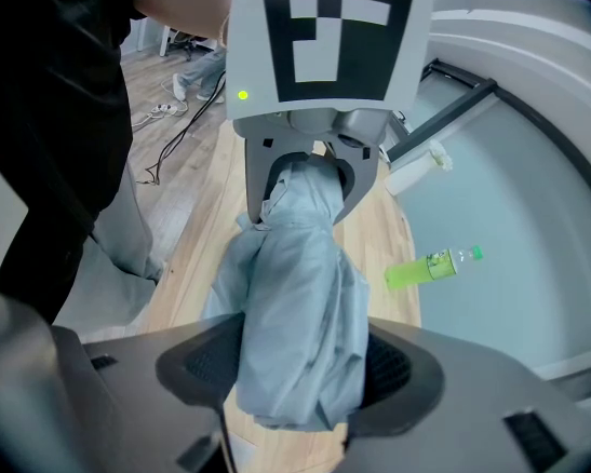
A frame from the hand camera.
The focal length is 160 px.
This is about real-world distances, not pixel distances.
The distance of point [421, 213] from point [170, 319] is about 125 cm.
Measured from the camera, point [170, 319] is 15 cm away.
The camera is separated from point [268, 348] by 7 cm.
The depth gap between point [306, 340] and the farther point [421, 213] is 82 cm.
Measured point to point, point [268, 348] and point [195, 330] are 4 cm apart.
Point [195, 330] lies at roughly 7 cm from the camera.
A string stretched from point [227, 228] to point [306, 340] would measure 20 cm.
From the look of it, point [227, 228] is 23 cm from the camera.
